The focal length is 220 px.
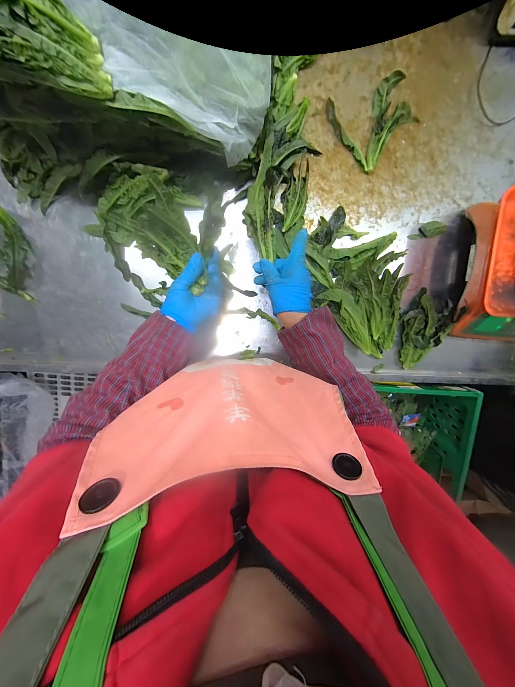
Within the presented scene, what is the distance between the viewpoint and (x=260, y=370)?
1.123ft

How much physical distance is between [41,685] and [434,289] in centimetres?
76.5

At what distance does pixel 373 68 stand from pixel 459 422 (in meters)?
0.860

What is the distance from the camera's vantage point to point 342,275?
18.71 inches

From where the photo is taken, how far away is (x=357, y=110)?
482 mm

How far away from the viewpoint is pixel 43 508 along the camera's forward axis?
14.6 cm

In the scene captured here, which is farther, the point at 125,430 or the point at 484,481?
the point at 484,481

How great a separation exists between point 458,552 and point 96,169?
0.692 m

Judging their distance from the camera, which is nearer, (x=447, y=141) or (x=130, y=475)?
(x=130, y=475)

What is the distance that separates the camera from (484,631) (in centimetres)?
12.9

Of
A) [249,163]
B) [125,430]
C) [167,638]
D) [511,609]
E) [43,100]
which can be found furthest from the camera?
[249,163]

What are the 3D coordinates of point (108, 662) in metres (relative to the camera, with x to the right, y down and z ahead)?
(-0.062, 0.132, 0.092)

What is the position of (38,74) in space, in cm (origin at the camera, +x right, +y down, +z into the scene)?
(-25.9, -31.7, 26.2)

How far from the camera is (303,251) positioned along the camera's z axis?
0.345 m

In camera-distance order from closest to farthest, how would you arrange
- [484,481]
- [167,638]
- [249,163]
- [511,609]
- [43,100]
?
[167,638]
[511,609]
[43,100]
[249,163]
[484,481]

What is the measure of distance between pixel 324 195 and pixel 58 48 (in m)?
0.455

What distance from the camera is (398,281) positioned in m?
0.504

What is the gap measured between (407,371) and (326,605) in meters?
0.563

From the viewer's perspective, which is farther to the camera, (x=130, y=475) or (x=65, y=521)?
(x=130, y=475)

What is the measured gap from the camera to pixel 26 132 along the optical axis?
1.229 feet

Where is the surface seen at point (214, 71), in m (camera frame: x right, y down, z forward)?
(-0.064, -0.404, 0.331)

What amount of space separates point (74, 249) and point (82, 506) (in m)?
0.558

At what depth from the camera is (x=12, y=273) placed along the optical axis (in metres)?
0.483
